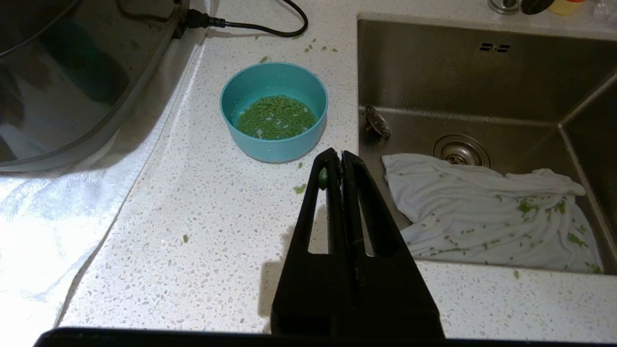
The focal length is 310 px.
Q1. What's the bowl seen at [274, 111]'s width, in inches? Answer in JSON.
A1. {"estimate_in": 4.1}

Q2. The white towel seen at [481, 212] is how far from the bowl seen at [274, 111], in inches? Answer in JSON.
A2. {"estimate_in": 14.7}

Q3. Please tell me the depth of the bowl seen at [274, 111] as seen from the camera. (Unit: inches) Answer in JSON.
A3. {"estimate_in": 13.5}

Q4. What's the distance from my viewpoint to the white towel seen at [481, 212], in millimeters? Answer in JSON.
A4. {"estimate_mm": 494}

